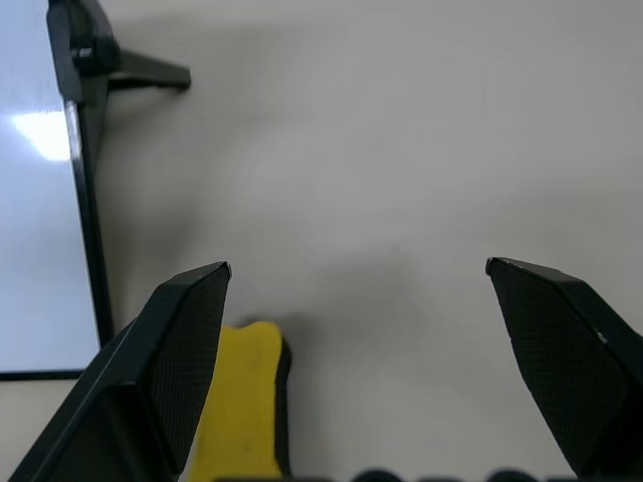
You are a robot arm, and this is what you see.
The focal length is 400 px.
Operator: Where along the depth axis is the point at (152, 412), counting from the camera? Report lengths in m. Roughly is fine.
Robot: 0.06
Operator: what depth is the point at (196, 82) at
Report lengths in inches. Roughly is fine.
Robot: 8
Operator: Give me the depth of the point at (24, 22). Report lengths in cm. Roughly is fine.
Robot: 13
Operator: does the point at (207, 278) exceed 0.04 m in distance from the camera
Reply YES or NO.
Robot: YES
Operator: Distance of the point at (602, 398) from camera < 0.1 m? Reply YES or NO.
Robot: YES
